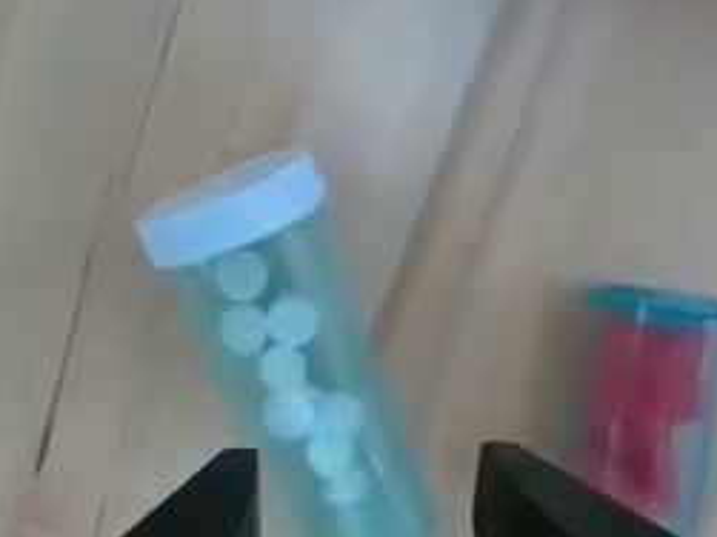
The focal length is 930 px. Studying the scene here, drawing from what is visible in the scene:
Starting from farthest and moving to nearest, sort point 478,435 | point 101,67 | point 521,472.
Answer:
1. point 478,435
2. point 101,67
3. point 521,472

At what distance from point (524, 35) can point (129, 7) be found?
0.199ft

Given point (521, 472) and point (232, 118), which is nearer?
point (521, 472)

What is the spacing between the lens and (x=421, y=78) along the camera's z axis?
0.148 metres

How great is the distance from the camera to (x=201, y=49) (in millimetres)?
139

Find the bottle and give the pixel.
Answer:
[292, 367]

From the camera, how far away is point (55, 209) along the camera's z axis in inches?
5.46

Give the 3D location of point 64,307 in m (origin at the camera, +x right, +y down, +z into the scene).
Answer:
(-0.046, 0.006, 0.141)

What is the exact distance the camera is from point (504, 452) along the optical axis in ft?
0.342

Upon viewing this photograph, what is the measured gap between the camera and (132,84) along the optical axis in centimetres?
13.8

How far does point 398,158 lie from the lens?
5.87 inches

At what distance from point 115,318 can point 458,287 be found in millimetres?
56

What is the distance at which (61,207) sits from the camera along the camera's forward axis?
0.455 feet

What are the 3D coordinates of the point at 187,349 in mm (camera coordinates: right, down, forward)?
(-28, 13, 147)

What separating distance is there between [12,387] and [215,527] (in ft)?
0.243

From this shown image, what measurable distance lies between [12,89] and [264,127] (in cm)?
3.8

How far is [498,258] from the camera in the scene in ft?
0.512

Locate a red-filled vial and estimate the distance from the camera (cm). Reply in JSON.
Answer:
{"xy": [647, 392], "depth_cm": 15.0}
